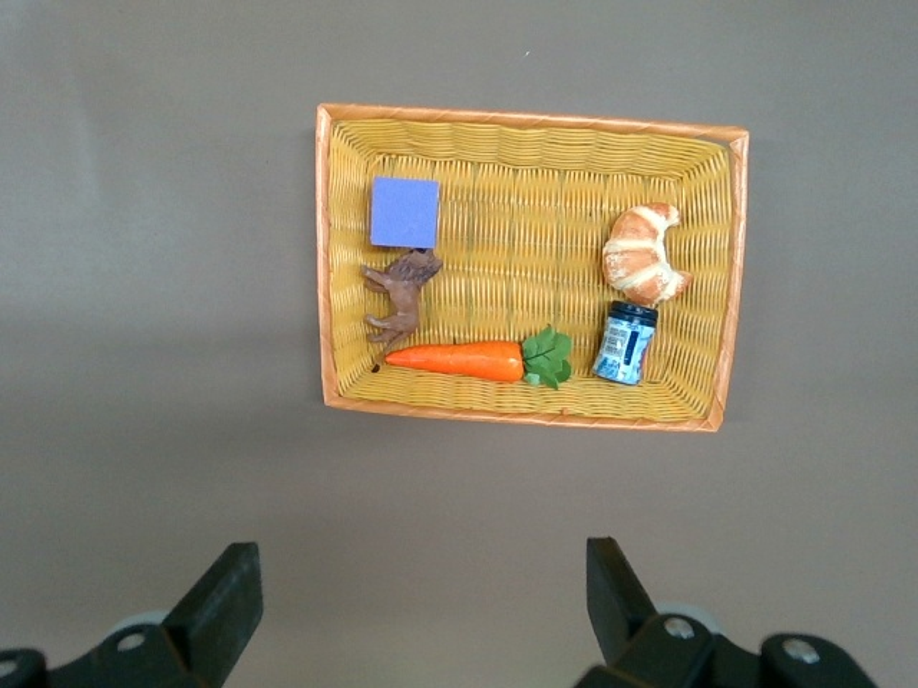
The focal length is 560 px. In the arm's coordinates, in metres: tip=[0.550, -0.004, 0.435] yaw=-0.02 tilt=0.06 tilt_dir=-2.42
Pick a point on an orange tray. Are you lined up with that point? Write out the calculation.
Orange tray: at (524, 125)
Going straight down, the gripper lands at: (464, 341)
Error right in the image ≈ 0.058 m
Error up in the image ≈ 0.202 m
Image right, in the arm's axes = (cos(yaw), sin(yaw)) = (cos(-0.02), sin(-0.02)) = (1.000, -0.020)
Image up, in the arm's axes = (-sin(yaw), cos(yaw)) = (0.020, 1.000)
Move = error right × image right + error up × image up = 0.058 × (1.000, -0.020) + 0.202 × (0.020, 1.000) = (0.062, 0.201) m
Target = tip + move = (0.550, -0.004) + (0.062, 0.201) = (0.612, 0.197) m
Distance to move = √(0.062² + 0.201²) = 0.210 m
Lined up (within 0.02 m)? 0.210 ≥ 0.02, so no
